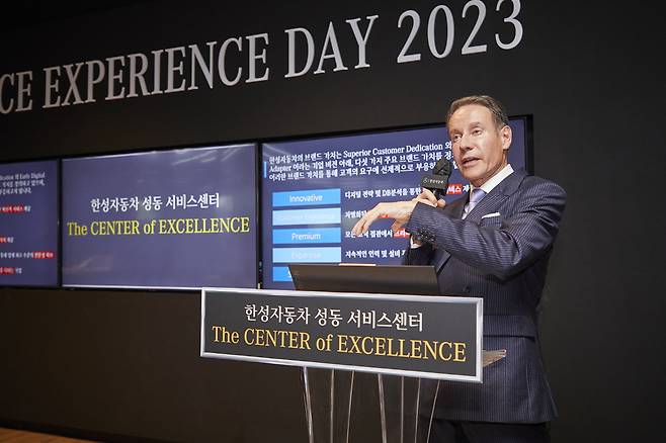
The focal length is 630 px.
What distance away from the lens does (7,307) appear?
4266 mm

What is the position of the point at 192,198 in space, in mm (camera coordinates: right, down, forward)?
(-826, -134, 3686)

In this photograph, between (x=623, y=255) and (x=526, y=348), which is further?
(x=623, y=255)

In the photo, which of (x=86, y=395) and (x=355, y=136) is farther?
(x=86, y=395)

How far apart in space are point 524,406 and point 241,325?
694 millimetres

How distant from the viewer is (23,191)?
422cm

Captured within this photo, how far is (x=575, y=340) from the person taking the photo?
2.84 meters

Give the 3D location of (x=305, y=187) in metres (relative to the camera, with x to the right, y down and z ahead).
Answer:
(-0.15, -0.18, 3.38)

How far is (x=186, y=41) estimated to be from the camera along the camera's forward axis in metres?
3.76

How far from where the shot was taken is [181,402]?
3707 millimetres

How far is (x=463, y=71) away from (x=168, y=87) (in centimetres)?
180

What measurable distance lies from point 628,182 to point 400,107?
1.14 metres

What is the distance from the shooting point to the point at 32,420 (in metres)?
4.16

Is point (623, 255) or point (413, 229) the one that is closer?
point (413, 229)

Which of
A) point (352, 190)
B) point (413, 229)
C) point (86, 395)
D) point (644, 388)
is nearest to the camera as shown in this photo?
point (413, 229)

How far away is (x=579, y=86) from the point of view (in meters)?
2.84

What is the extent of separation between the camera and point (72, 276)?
4031 mm

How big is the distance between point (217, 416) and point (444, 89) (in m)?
2.22

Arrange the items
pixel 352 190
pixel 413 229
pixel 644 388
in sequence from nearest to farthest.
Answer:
pixel 413 229 < pixel 644 388 < pixel 352 190

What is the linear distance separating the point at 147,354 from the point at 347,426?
105 inches

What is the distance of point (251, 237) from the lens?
3510mm

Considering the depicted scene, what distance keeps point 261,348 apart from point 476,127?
778 mm

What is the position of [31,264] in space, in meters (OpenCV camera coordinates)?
(-2.01, 0.29, 4.17)
